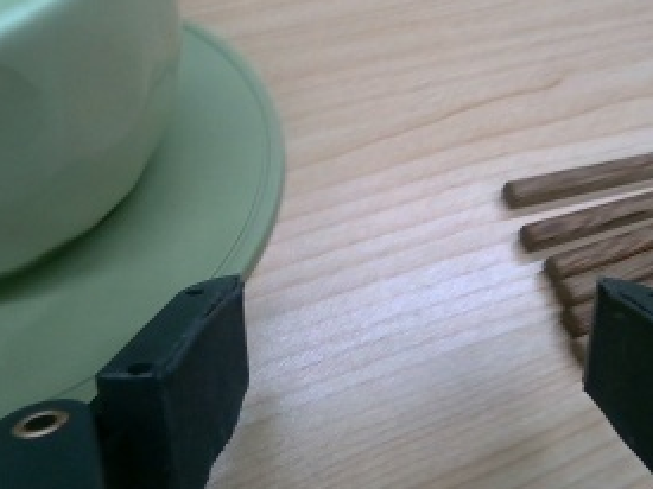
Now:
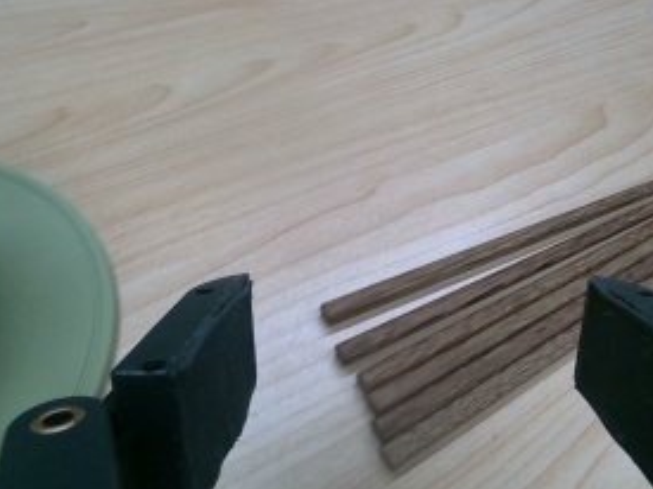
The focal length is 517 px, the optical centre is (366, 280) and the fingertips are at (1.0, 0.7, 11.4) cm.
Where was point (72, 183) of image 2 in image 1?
[240, 40]
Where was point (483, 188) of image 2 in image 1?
out of view
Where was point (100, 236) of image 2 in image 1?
[269, 91]
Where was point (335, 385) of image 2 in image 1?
[518, 270]
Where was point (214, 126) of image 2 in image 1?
[385, 1]
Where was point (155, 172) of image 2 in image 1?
[324, 37]
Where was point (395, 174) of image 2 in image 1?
[583, 68]
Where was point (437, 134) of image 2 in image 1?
[631, 33]
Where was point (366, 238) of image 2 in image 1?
[551, 127]
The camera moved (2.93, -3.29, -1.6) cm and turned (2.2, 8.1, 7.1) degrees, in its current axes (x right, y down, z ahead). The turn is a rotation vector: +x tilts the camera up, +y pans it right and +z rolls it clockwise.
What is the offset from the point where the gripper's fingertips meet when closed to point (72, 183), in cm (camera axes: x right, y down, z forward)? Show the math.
Same point in image 1: (240, 40)
Lens distortion: small
Corrected for the turn = (240, 40) rotated by (-2.2, -8.1, -7.1) degrees = (133, 75)
Parallax in y = 75 - 183 = -108 px
Pixels from centre = 75 - 280 = -205 px
Depth = (focal length * move down - pixels from centre * move ahead) / parallax = (517 * (-3.29) - (-205) * (-1.6)) / (-108) = (-1700.93 - 328) / (-108) = -2028.93 / (-108) = 18.8 cm
Right of the camera = (x - centre x) * depth / focal length = (72 - 366) * 18.8 / 517 = -10.7 cm
Down from the camera = (y - centre y) * depth / focal length = (183 - 280) * 18.8 / 517 = -3.5 cm
Offset = (right, down, depth) - fingertips = (-10.7, -3.5, 18.8) - (1.0, 0.7, 11.4) = (-11.7, -4.2, 7.4) cm
Would closing now pinch that exact spot? no
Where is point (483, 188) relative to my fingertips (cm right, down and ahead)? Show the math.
Same point in image 1: out of view, so can't triangulate
Depth by eye ~ 21.0 cm
Right of the camera = (x - centre x) * depth / focal length = (483 - 366) * 21.0 / 517 = 4.8 cm
Down from the camera = (y - centre y) * depth / focal length = (188 - 280) * 21.0 / 517 = -3.7 cm
Offset = (right, down, depth) - fingertips = (4.8, -3.7, 21.0) - (1.0, 0.7, 11.4) = (3.8, -4.4, 9.6) cm
Would closing now pinch that exact spot? no
